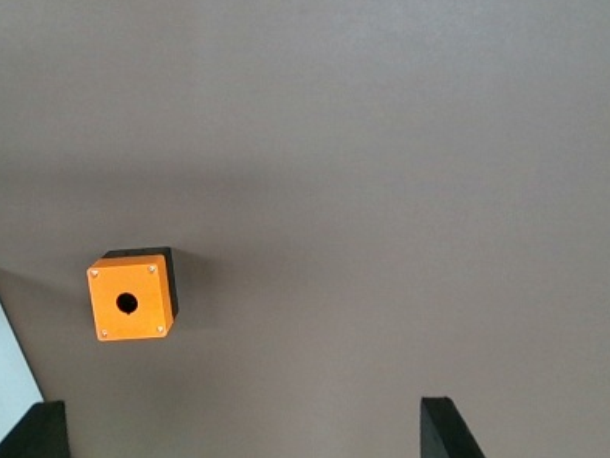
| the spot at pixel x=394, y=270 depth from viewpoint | 65.7 cm |
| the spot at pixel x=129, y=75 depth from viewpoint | 60.6 cm |
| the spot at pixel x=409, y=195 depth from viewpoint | 63.6 cm |
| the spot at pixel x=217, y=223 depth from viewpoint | 64.6 cm |
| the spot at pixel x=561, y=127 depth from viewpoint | 61.7 cm |
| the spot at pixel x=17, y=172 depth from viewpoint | 63.3 cm |
